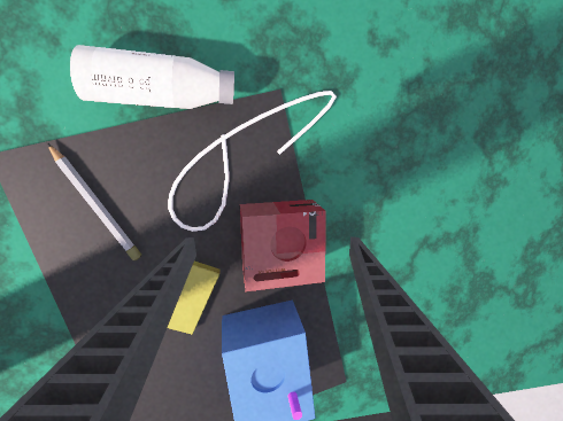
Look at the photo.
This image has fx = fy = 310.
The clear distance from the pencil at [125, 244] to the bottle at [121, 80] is 5.7 cm.
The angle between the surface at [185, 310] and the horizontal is 0°.
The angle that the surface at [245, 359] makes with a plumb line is 90°.
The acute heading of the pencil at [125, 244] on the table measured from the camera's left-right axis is 60°.
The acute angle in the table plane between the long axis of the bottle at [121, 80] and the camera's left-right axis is 4°.
